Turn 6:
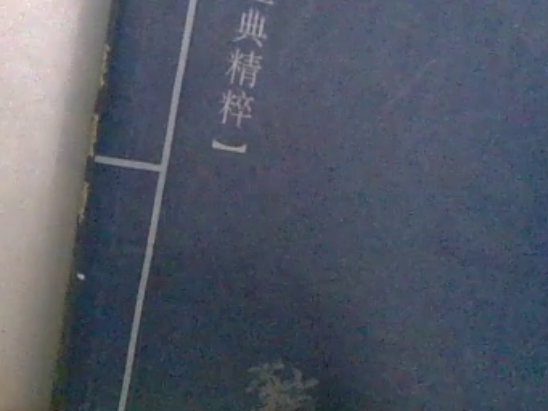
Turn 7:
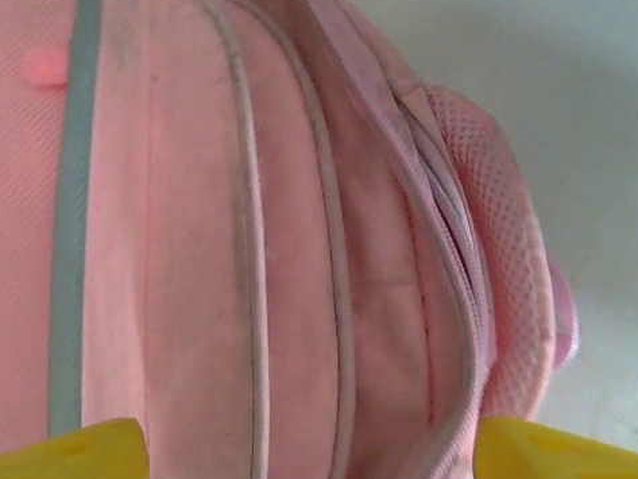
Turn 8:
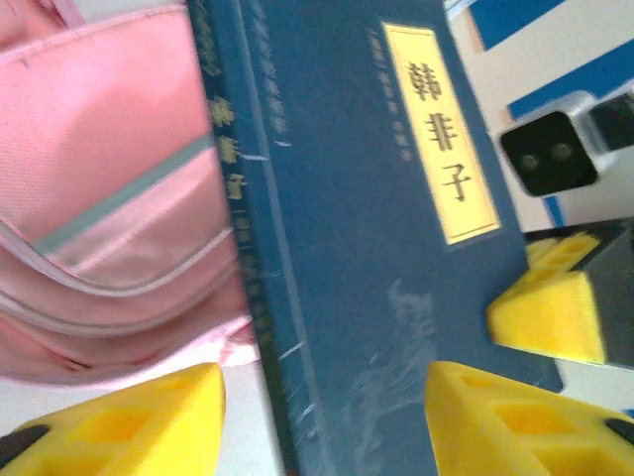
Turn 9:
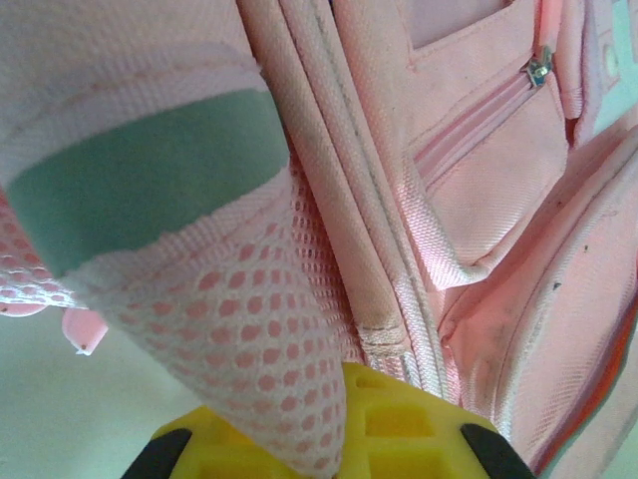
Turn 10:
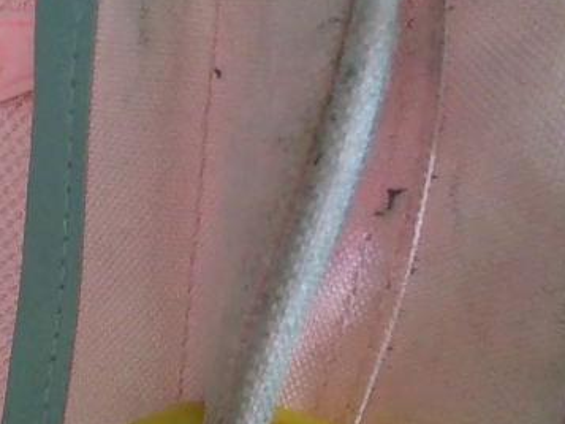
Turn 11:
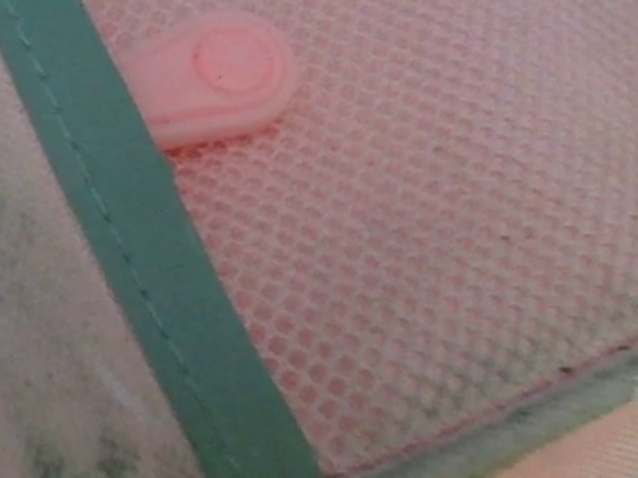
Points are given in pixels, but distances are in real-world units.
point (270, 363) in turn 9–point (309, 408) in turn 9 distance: 0.9 cm
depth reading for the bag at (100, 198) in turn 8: 22.3 cm
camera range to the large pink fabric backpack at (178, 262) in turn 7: 15.6 cm
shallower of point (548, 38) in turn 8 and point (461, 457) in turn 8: point (461, 457) in turn 8
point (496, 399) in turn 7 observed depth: 17.0 cm
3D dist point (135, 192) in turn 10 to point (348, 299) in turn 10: 3.9 cm
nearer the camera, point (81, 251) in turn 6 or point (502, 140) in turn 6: point (81, 251) in turn 6
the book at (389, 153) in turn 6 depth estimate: 9.3 cm
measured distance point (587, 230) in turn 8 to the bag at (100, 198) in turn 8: 25.3 cm
